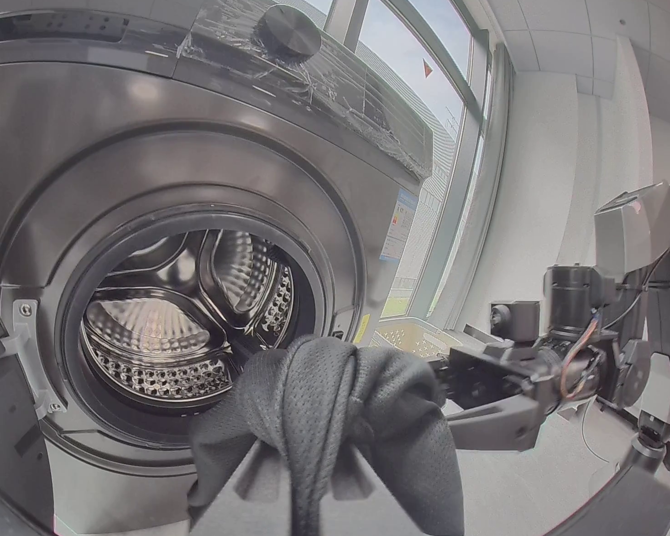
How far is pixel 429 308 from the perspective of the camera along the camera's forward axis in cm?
200.1

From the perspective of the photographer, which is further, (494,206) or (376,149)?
(494,206)

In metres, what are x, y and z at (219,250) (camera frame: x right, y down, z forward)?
(-0.251, -0.042, 0.480)

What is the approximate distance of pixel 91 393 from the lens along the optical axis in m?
0.14

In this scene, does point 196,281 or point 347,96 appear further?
point 196,281

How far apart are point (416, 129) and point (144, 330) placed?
0.63 meters

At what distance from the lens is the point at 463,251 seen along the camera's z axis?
1.94 metres

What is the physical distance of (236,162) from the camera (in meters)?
0.19

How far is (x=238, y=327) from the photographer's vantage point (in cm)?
58.1

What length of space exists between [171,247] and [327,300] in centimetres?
32.2

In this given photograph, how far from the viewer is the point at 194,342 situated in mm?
487

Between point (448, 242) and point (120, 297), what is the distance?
209.3 centimetres

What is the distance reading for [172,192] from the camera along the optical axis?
160mm

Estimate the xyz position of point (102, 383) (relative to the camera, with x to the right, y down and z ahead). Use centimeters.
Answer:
(-27.3, 13.6, 17.9)

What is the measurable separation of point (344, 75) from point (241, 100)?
12.5 cm

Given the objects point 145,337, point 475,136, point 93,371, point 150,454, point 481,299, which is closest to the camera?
point 93,371

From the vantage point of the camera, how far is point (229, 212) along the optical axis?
0.645 feet

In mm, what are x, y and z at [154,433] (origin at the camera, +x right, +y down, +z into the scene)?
(-220, 208, 201)

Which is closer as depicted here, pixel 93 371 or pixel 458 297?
pixel 93 371

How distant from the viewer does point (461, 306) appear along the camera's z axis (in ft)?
6.85

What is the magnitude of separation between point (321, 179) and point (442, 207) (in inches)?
73.37

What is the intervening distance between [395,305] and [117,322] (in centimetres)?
181.2

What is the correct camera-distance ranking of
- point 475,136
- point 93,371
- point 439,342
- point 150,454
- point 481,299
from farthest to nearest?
point 481,299
point 475,136
point 439,342
point 150,454
point 93,371
